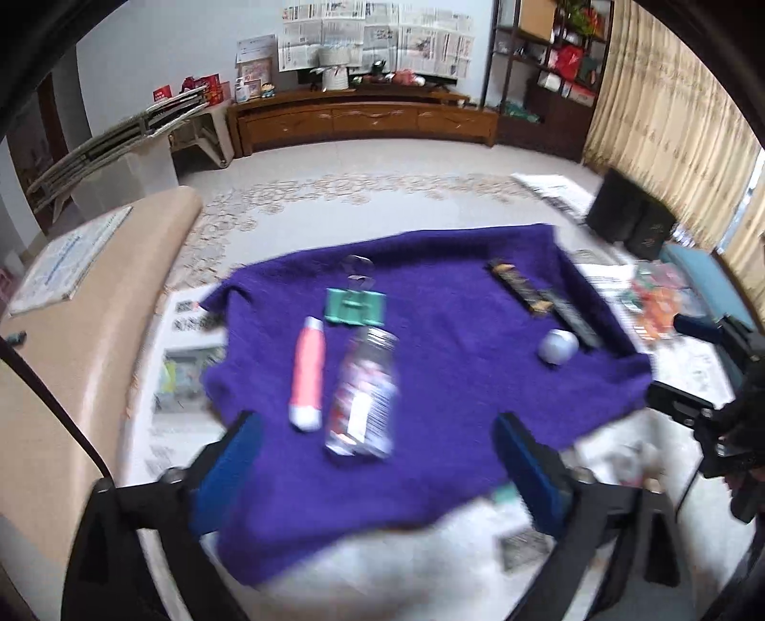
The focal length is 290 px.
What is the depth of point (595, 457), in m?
0.171
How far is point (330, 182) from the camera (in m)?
0.400
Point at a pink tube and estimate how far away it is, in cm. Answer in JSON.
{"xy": [309, 373], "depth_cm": 19.5}
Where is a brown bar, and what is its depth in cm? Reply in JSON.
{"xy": [519, 287], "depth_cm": 25.5}
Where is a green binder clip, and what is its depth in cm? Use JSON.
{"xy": [356, 306], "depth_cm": 22.9}
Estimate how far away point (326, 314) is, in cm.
23.6
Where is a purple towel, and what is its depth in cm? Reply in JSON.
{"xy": [445, 335], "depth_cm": 23.0}
